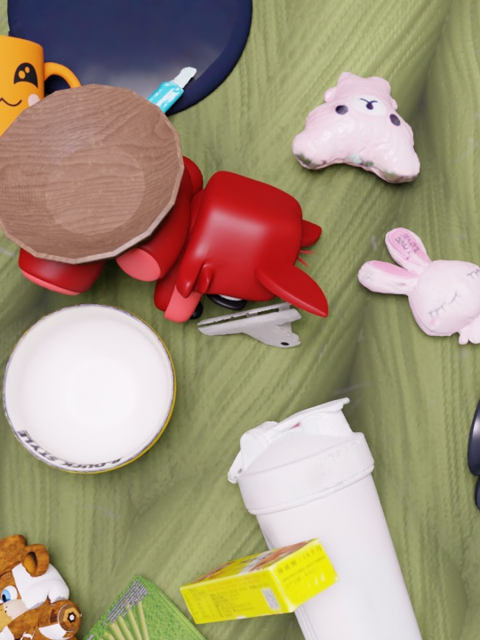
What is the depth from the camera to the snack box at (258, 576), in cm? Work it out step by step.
Edges: (186, 606), (333, 567)
Physical size parallel to the image plane ~ 9.9 cm
Apparent size = sqrt((333 - 186)**2 + (606 - 567)**2) = 152 px
Focal length ~ 820 px
Distance = focal length * physical size / apparent size = 820 * 9.9 / 152 = 53.4 cm
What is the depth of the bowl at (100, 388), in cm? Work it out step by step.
Edges: (2, 388), (175, 388)
Physical size parallel to the image plane ~ 12.4 cm
Apparent size = 175 - 2 = 173 px
Distance = focal length * physical size / apparent size = 820 * 12.4 / 173 = 58.8 cm
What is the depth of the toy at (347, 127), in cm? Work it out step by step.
Edges: (292, 141), (414, 141)
Physical size parallel to the image plane ~ 9.5 cm
Apparent size = 414 - 292 = 122 px
Distance = focal length * physical size / apparent size = 820 * 9.5 / 122 = 63.9 cm
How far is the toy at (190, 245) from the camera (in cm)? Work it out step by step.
Edges: (21, 249), (317, 241)
Physical size parallel to the image plane ~ 20.7 cm
Apparent size = sqrt((317 - 21)**2 + (249 - 241)**2) = 296 px
Distance = focal length * physical size / apparent size = 820 * 20.7 / 296 = 57.3 cm
